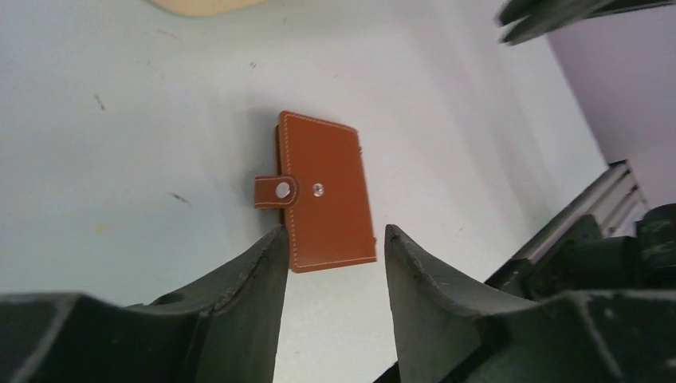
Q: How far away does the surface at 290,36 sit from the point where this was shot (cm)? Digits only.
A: 28.2
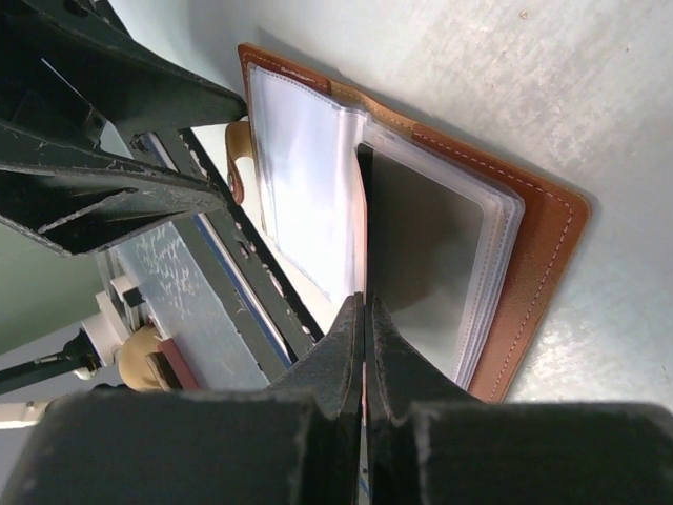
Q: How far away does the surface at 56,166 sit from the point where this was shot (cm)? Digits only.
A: 17.8
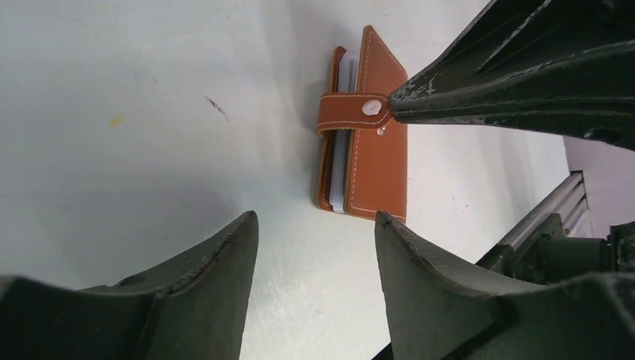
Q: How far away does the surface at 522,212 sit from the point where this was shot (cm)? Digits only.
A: 39.4
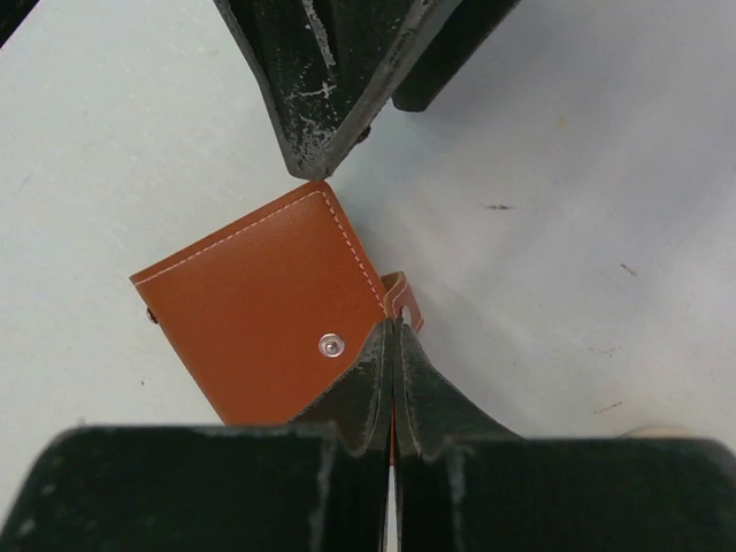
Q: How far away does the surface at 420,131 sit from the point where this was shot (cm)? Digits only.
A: 19.2
